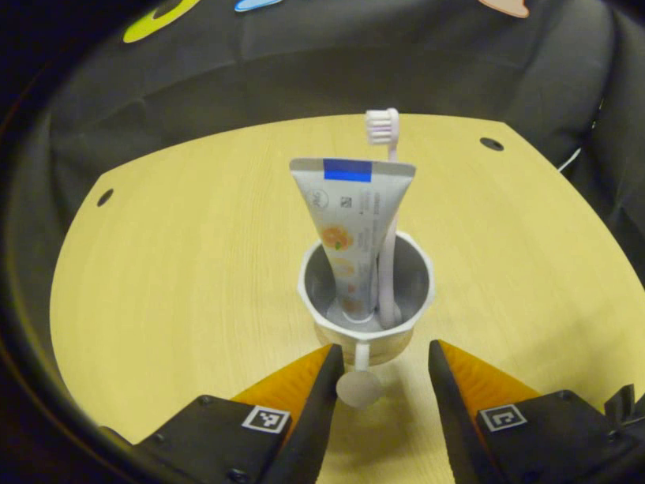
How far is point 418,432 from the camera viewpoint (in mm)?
155

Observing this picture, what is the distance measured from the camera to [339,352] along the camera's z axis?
0.439 feet

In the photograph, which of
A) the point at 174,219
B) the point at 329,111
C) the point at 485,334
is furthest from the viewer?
the point at 329,111

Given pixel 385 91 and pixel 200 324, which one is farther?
pixel 385 91

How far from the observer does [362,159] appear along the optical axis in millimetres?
382

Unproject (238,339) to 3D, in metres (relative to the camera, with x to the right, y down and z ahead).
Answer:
(-0.092, 0.110, 0.233)

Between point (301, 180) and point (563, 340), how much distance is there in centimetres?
32.8

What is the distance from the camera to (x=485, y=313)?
0.21 metres

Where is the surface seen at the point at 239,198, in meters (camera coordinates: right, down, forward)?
(-0.124, -0.071, 0.354)

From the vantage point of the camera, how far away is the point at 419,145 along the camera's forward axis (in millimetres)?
397

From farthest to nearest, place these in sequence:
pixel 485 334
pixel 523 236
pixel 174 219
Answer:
pixel 174 219 → pixel 523 236 → pixel 485 334

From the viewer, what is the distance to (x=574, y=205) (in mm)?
278

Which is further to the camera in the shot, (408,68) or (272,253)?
(408,68)

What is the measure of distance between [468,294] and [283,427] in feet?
0.80

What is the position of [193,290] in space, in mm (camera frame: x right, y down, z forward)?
(-161, 62, 274)

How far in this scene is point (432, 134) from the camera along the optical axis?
0.42m

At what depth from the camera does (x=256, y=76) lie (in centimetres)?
41.1

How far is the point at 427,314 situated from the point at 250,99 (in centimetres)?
56.6

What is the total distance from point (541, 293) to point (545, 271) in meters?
0.04

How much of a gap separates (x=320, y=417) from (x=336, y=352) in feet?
0.17

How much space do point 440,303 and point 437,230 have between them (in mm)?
106

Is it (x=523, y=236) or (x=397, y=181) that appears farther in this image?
(x=523, y=236)

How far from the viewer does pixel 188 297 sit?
0.27 metres
